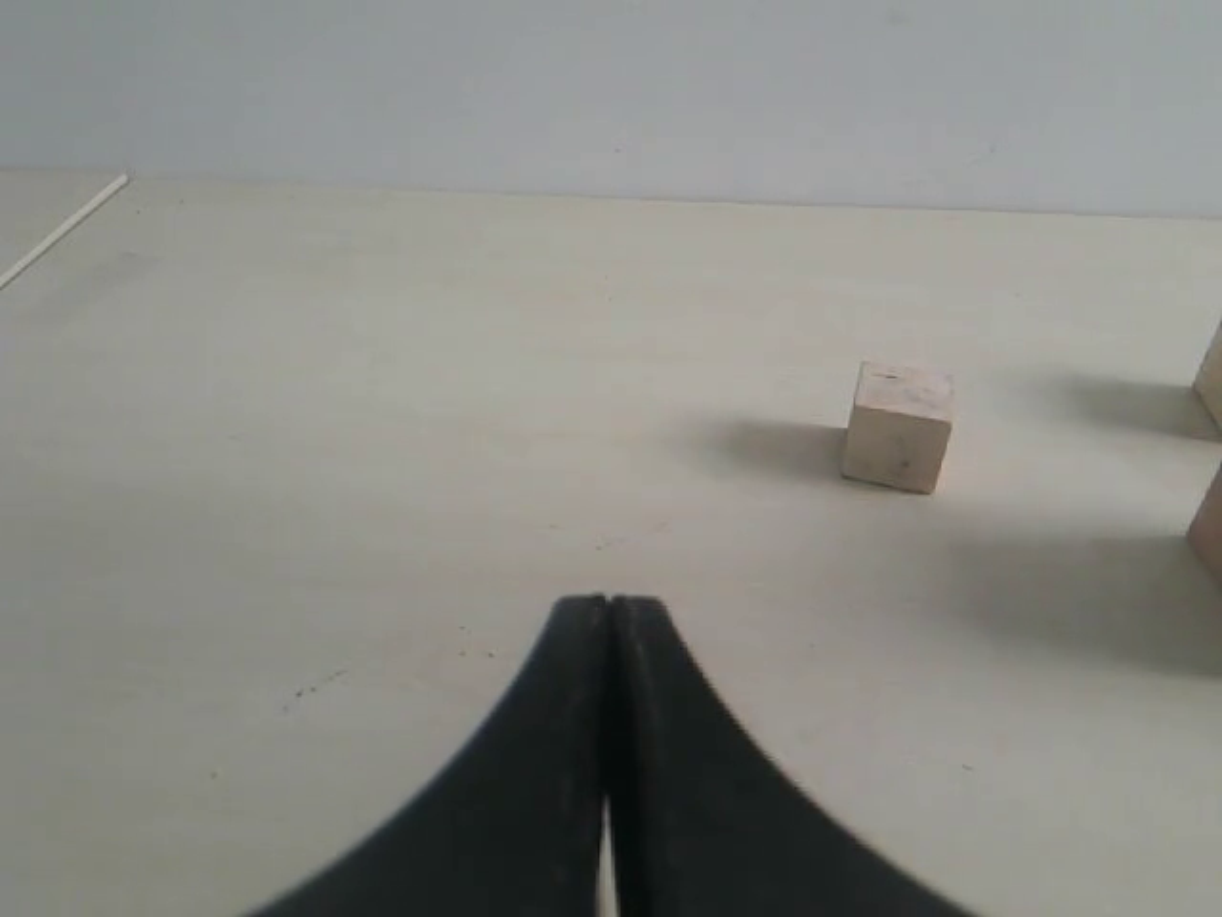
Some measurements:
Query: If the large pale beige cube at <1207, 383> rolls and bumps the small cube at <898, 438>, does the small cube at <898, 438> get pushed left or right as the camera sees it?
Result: left
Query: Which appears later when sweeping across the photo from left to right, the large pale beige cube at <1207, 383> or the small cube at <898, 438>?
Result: the large pale beige cube
